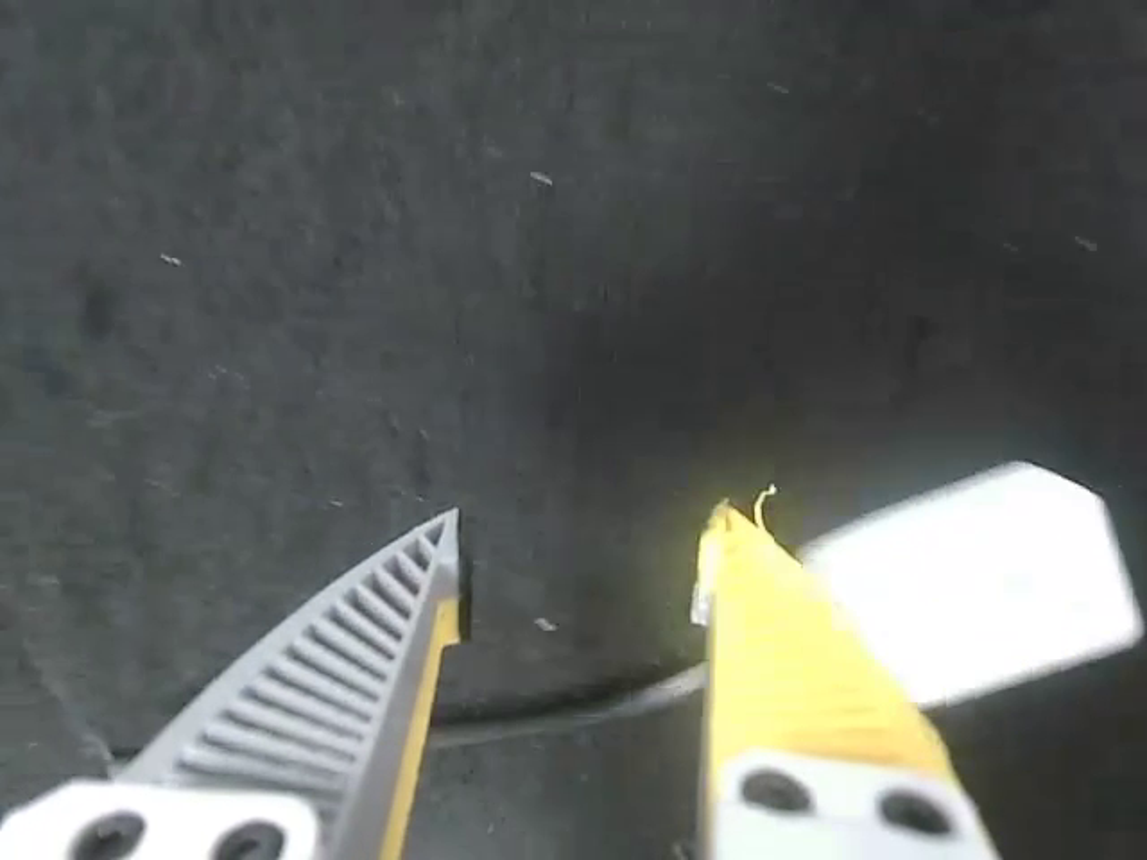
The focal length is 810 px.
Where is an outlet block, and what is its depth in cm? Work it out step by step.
Position in the image: (977, 583)
Opposite edges: (941, 487), (1007, 686)
Span in the image = sqrt((1007 - 941)^2 + (686 - 487)^2) = 210 px
Actual span: about 4.2 cm
Depth = focal length * actual span / span in the image = 810 * 4.2 / 210 = 16.2 cm
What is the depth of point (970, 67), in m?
0.148
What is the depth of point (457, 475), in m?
0.158
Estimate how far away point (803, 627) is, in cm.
9.5
